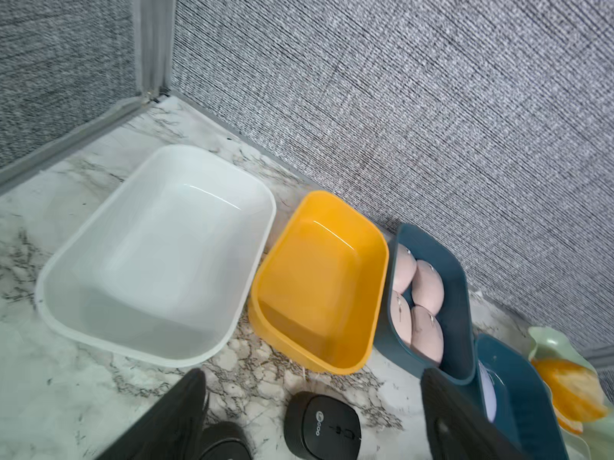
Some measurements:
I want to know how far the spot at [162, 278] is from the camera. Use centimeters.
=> I'd say 30.1 cm.
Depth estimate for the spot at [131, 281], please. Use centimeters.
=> That's 28.6 cm.
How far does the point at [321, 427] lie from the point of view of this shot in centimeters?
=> About 26.5 cm.
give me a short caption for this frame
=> Colored bins on a marble-patterned table
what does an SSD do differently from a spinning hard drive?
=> An SSD stores data in flash memory chips with no moving parts, while a hard drive uses spinning magnetic platters.
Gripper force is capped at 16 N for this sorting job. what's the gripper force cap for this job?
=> The gripper force is capped at 16 N.
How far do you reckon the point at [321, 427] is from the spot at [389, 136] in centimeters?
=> The distance is about 42.4 cm.
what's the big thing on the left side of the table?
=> An empty white bin
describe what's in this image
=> A marble-patterned table against grey fabric panels holds several colored plastic bins, some with items in them, with dark gripper fingers visible at the bottom edge.
